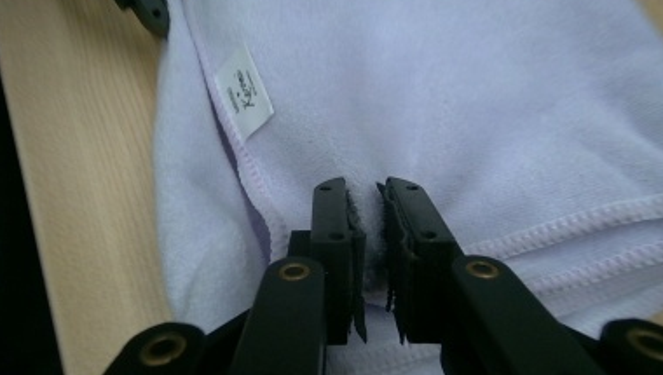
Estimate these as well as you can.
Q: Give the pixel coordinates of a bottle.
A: I can't answer that: there isn't a bottle in the photo.
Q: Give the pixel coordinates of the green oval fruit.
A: I don't see the green oval fruit anywhere in the frame.
